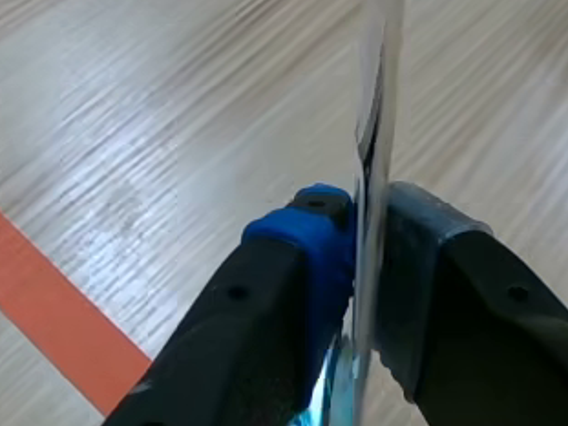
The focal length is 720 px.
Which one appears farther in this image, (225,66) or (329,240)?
(225,66)

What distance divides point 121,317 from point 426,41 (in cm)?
15.9

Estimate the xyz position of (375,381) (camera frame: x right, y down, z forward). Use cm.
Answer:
(2.7, 5.0, 21.6)

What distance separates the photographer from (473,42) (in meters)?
0.28

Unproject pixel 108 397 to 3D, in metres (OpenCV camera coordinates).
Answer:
(-0.050, 0.053, 0.208)

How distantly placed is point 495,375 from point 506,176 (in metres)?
0.17

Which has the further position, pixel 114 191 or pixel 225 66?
pixel 225 66

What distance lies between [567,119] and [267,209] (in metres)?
0.12

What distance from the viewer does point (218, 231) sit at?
0.778 ft

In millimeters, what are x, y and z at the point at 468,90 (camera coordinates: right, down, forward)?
(71, -47, 273)

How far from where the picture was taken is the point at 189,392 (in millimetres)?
78

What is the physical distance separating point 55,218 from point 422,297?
0.16m

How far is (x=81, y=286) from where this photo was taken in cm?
22.5

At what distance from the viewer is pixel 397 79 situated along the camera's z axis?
27.1 cm

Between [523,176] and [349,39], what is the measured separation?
3.38 inches

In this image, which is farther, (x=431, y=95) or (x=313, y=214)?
(x=431, y=95)

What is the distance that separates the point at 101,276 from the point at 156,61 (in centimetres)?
8.9

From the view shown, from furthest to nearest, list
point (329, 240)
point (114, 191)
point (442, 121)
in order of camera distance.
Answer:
point (442, 121)
point (114, 191)
point (329, 240)

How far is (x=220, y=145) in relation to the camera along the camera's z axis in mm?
253

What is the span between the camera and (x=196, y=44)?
27.5cm

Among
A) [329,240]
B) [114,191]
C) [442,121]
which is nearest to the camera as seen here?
[329,240]

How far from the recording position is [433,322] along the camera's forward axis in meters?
0.11

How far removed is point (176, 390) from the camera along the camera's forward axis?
0.08 metres
